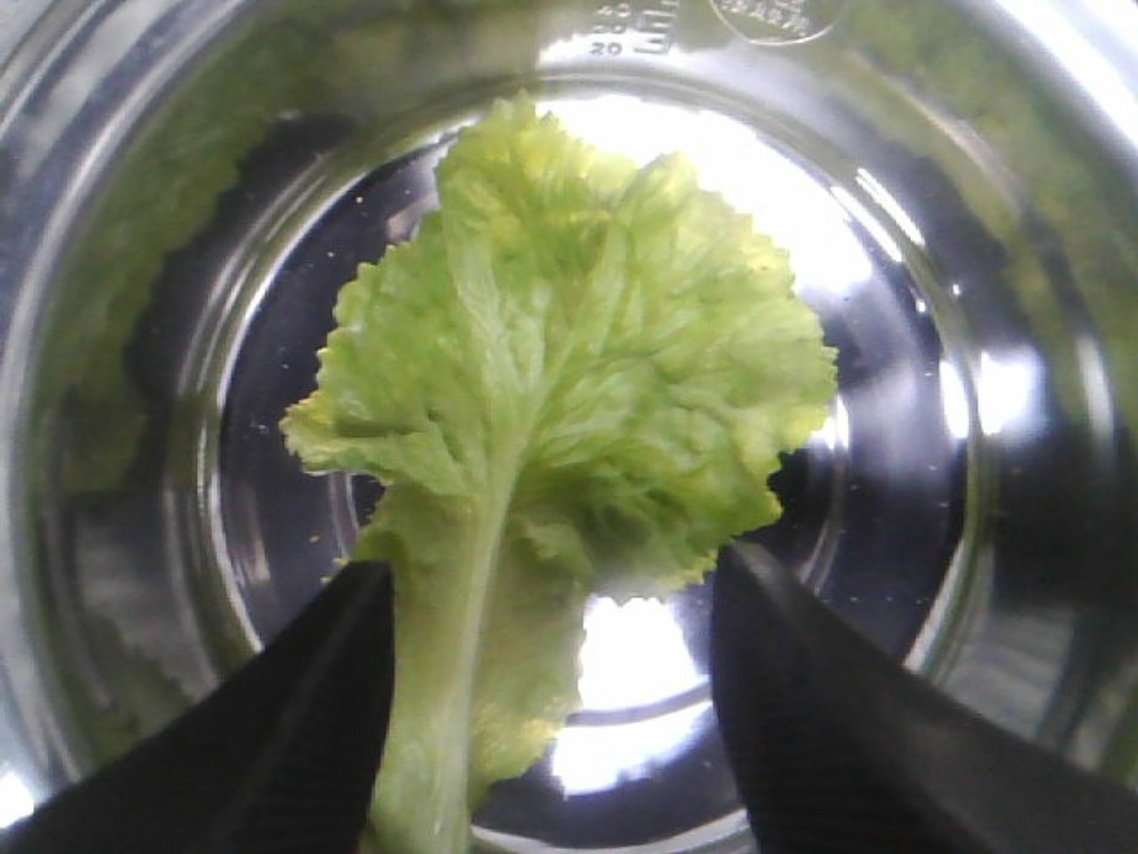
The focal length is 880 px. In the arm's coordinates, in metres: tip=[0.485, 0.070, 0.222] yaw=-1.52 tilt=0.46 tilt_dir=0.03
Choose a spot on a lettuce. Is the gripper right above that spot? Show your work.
Lettuce: pixel (571, 378)
Where the gripper would land: (536, 556)
Error right in the image ≈ 0.007 m
Error up in the image ≈ 0.040 m
Image right, in the arm's axes = (cos(yaw), sin(yaw)) = (cos(-1.52), sin(-1.52)) = (0.051, -0.999)
Image up, in the arm's axes = (-sin(yaw), cos(yaw)) = (0.999, 0.051)
Move = error right × image right + error up × image up = 0.007 × (0.051, -0.999) + 0.040 × (0.999, 0.051) = (0.040, -0.005) m
Target = tip + move = (0.485, 0.070) + (0.040, -0.005) = (0.525, 0.065) m
Distance to move = √(0.040² + (-0.005)²) = 0.040 m
Lined up (within 0.02 m)? 0.040 ≥ 0.02, so no
